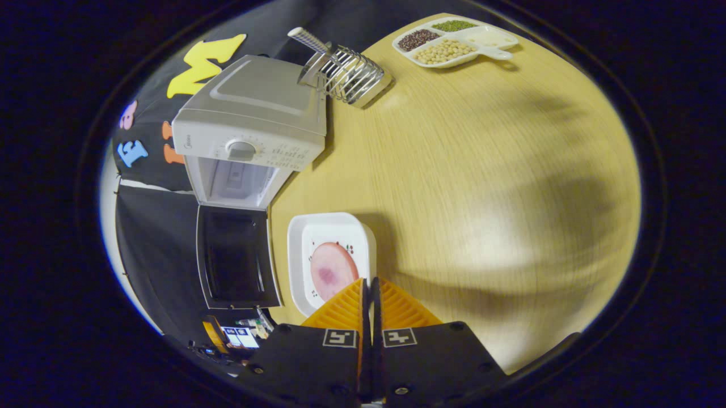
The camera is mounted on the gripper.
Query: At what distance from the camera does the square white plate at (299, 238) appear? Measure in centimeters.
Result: Around 25 cm.
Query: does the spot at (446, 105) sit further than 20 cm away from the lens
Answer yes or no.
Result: No
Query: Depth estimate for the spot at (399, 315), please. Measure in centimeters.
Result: 9 cm, roughly.
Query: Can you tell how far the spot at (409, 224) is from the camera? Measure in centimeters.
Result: Close to 15 cm.
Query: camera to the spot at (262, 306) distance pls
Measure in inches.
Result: Somewhere near 15 in.
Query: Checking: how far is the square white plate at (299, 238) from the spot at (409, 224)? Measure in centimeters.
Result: About 17 cm.
